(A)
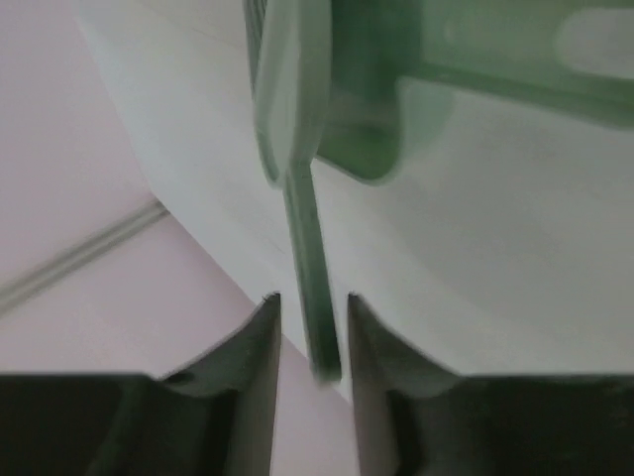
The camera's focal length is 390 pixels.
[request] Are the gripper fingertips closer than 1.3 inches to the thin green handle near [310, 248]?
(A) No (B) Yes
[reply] B
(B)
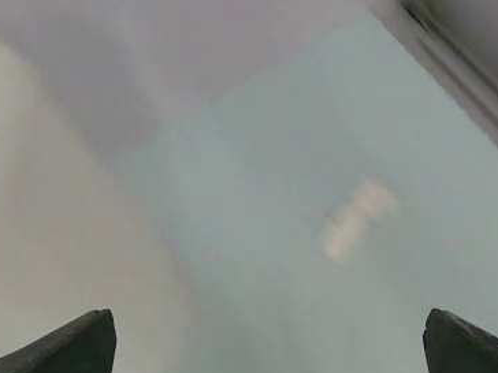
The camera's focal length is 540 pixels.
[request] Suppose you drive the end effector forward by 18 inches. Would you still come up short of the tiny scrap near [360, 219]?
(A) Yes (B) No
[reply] B
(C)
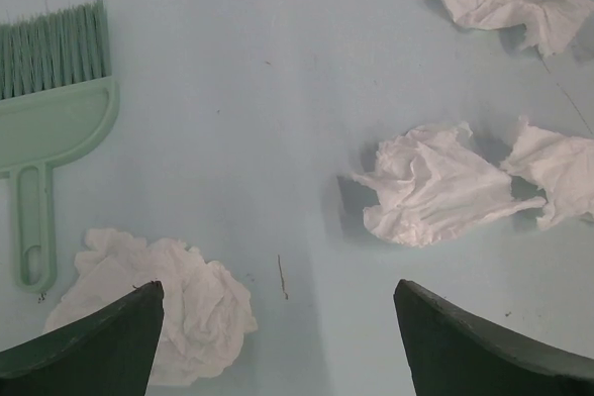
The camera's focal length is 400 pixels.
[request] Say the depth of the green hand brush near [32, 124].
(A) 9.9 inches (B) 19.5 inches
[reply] A
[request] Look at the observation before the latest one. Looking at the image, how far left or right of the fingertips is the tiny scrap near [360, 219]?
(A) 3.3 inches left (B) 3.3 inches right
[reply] B
